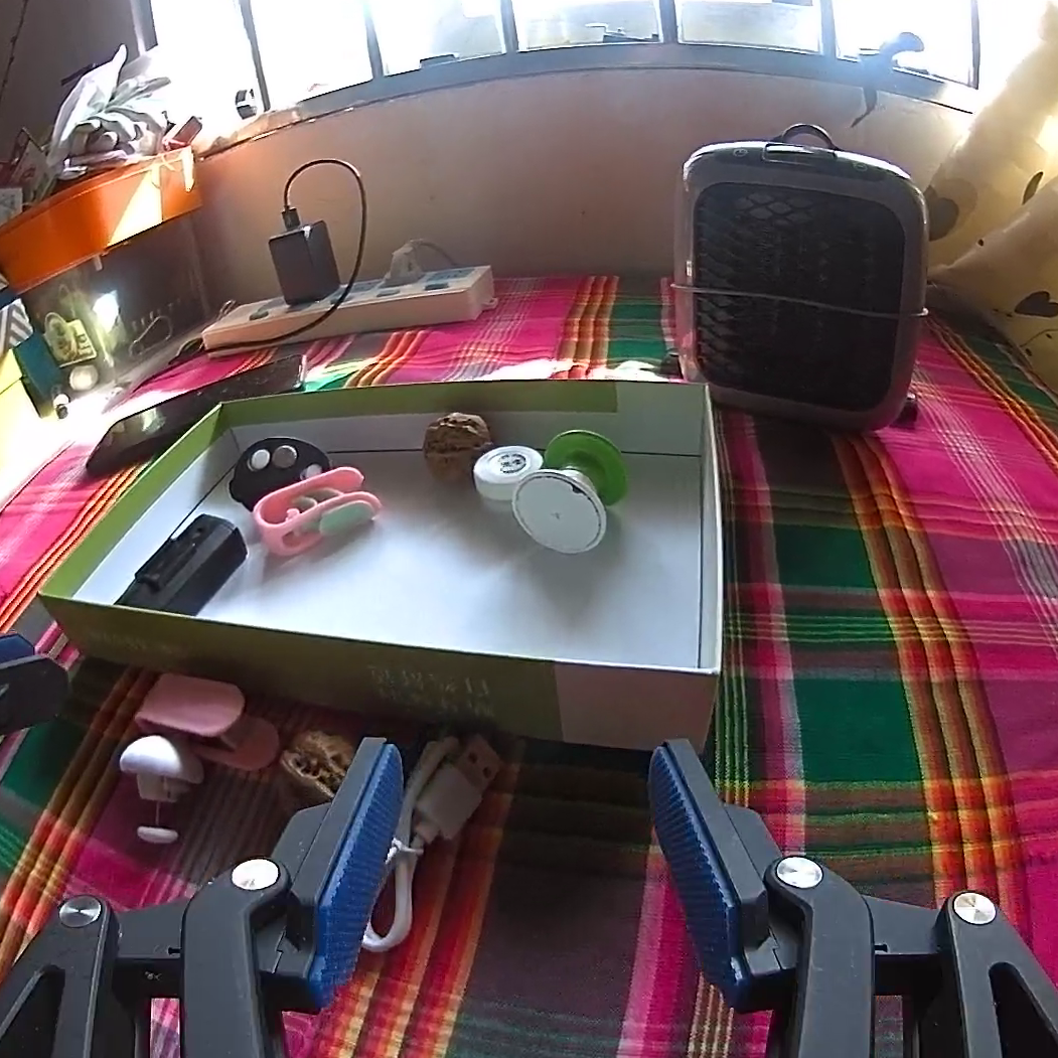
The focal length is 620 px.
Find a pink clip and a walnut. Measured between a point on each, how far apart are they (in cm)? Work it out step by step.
Pink clip: at (309, 510), depth ≈ 23.1 cm
Walnut: at (454, 438), depth ≈ 24.2 cm
Difference in the image plane ≈ 6.3 cm
Depth difference = 24.2 - 23.1 = 1.1 cm
Straight-line distance = √(difference in the image plane² + depth difference²) = √(6.3² + 1.1²) = 6.4 cm
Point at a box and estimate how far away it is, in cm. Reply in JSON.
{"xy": [437, 610], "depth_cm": 20.9}
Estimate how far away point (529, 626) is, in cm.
19.8
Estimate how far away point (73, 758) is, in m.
0.18
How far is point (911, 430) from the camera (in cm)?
26.7
